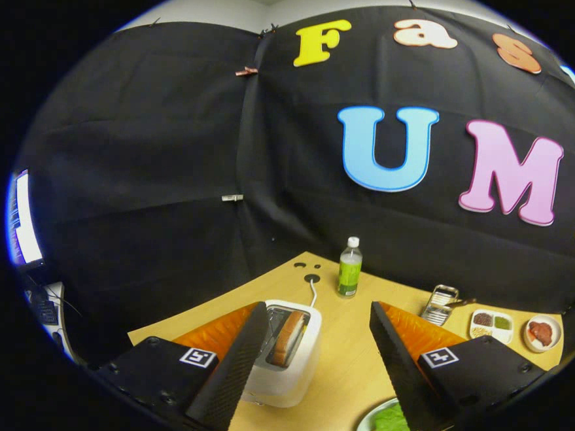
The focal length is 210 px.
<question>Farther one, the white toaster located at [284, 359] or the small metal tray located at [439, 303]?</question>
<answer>The small metal tray.</answer>
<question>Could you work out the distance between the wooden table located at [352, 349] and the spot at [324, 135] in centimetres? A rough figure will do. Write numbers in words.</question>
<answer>Seventy-seven centimetres.</answer>
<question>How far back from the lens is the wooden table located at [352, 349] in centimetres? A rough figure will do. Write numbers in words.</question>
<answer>Thirty-eight centimetres.</answer>
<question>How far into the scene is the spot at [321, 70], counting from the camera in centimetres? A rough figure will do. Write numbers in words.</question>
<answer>Sixty-five centimetres.</answer>
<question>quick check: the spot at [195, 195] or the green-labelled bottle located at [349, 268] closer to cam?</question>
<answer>The green-labelled bottle located at [349, 268].</answer>
